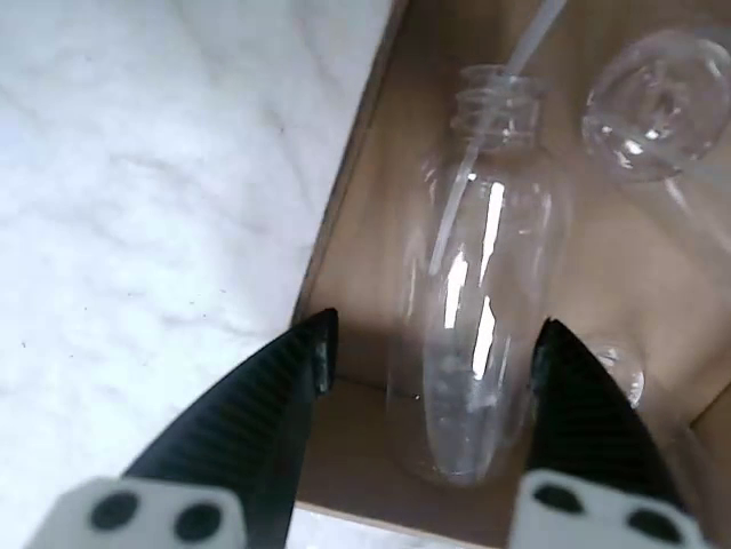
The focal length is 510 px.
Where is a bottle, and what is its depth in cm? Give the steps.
Position in the image: (471, 311)
Endpoints: (429, 479), (516, 76)
Span in the image = √((516 − 429)² + (479 − 76)²) = 412 px
Actual span ≈ 12.5 cm
Distance from the camera = focal length × actual span / span in the image = 510 × 12.5 / 412 = 15.5 cm
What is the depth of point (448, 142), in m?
0.144
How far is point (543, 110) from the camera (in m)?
0.140
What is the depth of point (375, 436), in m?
0.170
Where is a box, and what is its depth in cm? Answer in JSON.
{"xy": [625, 279], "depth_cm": 16.5}
